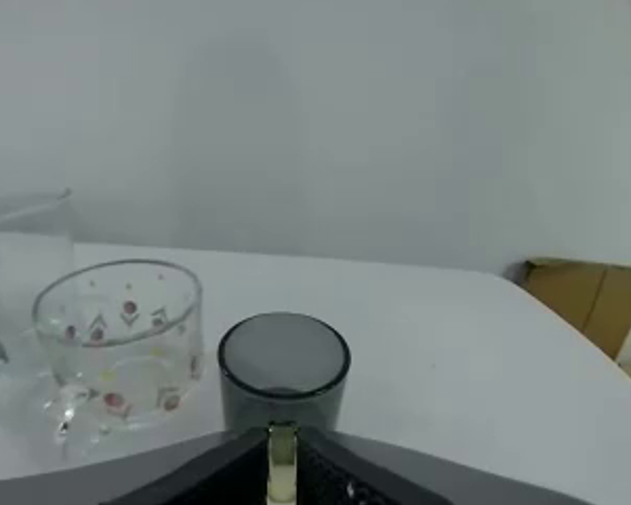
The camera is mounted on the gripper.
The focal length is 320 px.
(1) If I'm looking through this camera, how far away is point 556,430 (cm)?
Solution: Approximately 15.9 centimetres.
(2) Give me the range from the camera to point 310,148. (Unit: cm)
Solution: The camera is 46.6 centimetres from point 310,148.
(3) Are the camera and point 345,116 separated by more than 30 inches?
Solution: nope
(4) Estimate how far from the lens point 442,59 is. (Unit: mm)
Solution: I'd estimate 447 millimetres.
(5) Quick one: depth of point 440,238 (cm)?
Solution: I'd estimate 55.4 centimetres.
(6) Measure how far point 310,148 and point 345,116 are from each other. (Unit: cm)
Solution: Just about 7.1 centimetres.
